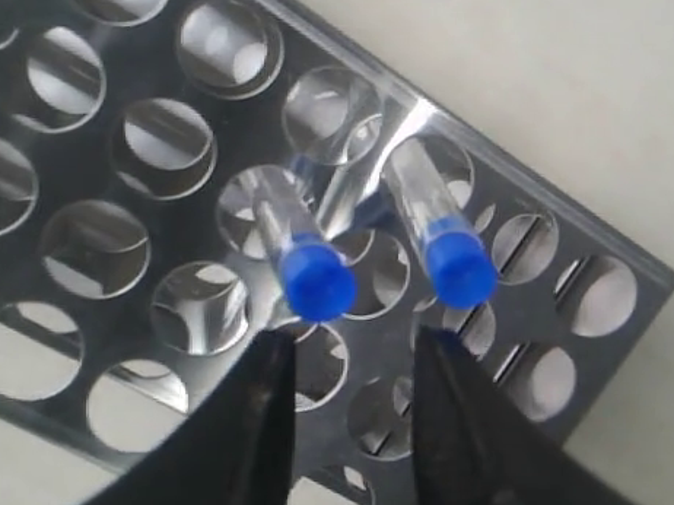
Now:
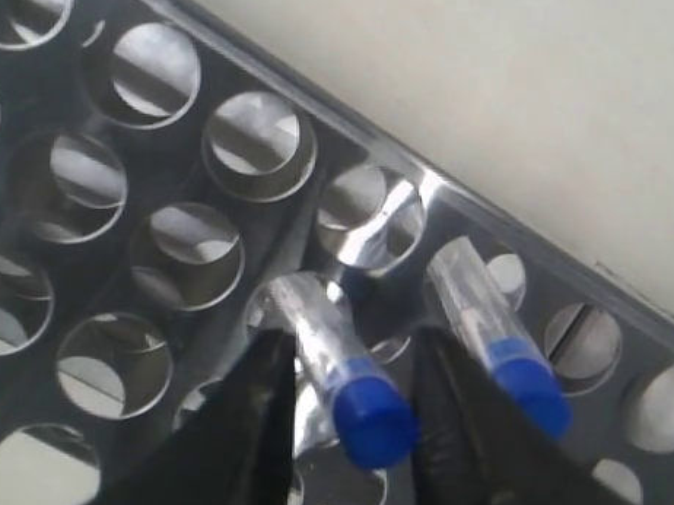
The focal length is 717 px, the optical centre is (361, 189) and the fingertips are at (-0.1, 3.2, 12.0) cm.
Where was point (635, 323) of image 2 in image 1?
[571, 219]
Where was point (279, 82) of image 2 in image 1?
out of view
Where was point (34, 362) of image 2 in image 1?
[19, 244]
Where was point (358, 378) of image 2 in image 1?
[305, 246]
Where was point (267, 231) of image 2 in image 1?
[238, 126]
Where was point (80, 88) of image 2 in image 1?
out of view
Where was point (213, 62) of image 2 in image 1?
out of view
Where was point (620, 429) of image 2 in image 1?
[557, 317]
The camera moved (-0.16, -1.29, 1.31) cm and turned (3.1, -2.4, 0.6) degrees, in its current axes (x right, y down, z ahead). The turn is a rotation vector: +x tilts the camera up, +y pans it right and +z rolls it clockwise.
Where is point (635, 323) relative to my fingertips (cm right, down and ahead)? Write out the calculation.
Match in image 1: (571, 219)
Lens distortion: small
Corrected for the turn = (571, 219) rotated by (-3.1, 2.4, -0.6) degrees = (605, 256)
Shift in y = 256 - 323 = -67 px
Pixels from centre = 256 - 189 = 67 px
Depth = (focal length · move down - pixels from centre · move ahead) / shift = (717 · (-1.29) - 67 · 1.31) / (-67) = (-924.93 - 87.77) / (-67) = -1012.7 / (-67) = 15.1 cm
Right of the camera = (x - centre x) · depth / focal length = (635 - 361) · 15.1 / 717 = 5.8 cm
Down from the camera = (y - centre y) · depth / focal length = (323 - 189) · 15.1 / 717 = 2.8 cm
Offset = (right, down, depth) - fingertips = (5.8, 2.8, 15.1) - (-0.1, 3.2, 12.0) = (5.9, -0.4, 3.1) cm
Is that point where the fingertips would close? no
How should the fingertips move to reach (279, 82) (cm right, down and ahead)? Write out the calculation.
Match in image 1: out of view, so can't triangulate
Depth ≈ 13.5 cm
Right of the camera = (x - centre x) · depth / focal length = (279 - 361) · 13.5 / 717 = -1.5 cm
Down from the camera = (y - centre y) · depth / focal length = (82 - 189) · 13.5 / 717 = -2.0 cm
Offset = (right, down, depth) - fingertips = (-1.5, -2.0, 13.5) - (-0.1, 3.2, 12.0) = (-1.4, -5.2, 1.5) cm
Is that point where the fingertips would close? no
